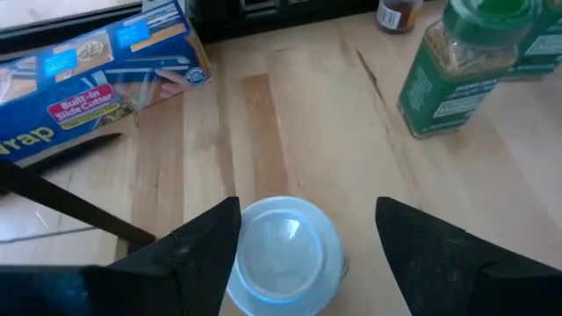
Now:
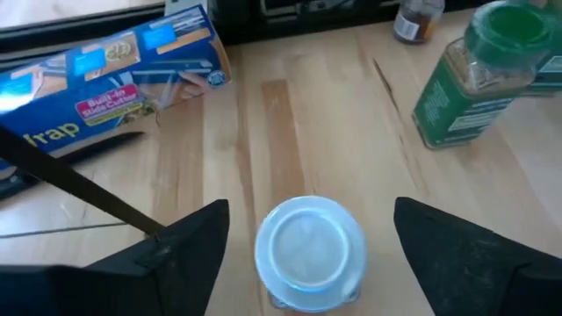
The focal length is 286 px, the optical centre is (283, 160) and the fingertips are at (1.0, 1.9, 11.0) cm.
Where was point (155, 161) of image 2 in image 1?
[134, 163]
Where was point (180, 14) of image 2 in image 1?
[154, 11]
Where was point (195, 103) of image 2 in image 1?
[174, 101]
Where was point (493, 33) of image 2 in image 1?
[471, 9]
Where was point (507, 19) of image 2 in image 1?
out of view
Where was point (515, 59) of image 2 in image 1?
[495, 36]
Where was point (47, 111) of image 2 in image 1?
[18, 116]
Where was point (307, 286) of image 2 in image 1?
[277, 297]
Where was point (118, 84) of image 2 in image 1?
[92, 85]
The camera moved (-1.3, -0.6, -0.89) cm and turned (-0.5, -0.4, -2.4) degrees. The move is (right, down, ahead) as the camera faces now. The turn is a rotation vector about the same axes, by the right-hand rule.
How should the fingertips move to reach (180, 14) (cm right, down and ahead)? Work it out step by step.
Match in image 1: (154, 11)
Lens distortion: small
Without the rotation = (154, 11) rotated by (0.5, 0.4, 2.4) degrees = (162, 3)
Shift in x = 162 - 180 = -18 px
Pixels from centre = 162 - 283 = -121 px
Depth = (focal length × move right - pixels from centre × move ahead) / shift = (286 × (-1.3) - (-121) × (-0.89)) / (-18) = (-371.8 - 107.69) / (-18) = -479.49 / (-18) = 26.6 cm
Right of the camera ≈ -9.7 cm
Down from the camera ≈ -13.7 cm
From the fingertips = (right, down, depth) - fingertips = (-9.7, -13.7, 26.6) - (1.0, 1.9, 11.0) = (-10.7, -15.6, 15.6) cm
Between the fingers? no
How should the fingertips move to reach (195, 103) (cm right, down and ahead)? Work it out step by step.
Match in image 1: (174, 101)
Lens distortion: small
Without the rotation = (174, 101) rotated by (0.5, 0.4, 2.4) degrees = (179, 94)
Shift in x = 179 - 195 = -16 px
Pixels from centre = 179 - 283 = -104 px
Depth = (focal length × move right - pixels from centre × move ahead) / shift = (286 × (-1.3) - (-104) × (-0.89)) / (-16) = (-371.8 - 92.56) / (-16) = -464.36 / (-16) = 29.0 cm
Right of the camera = (x - centre x) × depth / focal length = (195 - 283) × 29.0 / 286 = -8.9 cm
Down from the camera = (y - centre y) × depth / focal length = (103 - 160) × 29.0 / 286 = -5.8 cm
From the fingertips = (right, down, depth) - fingertips = (-8.9, -5.8, 29.0) - (1.0, 1.9, 11.0) = (-9.9, -7.7, 18.0) cm
Between the fingers? no
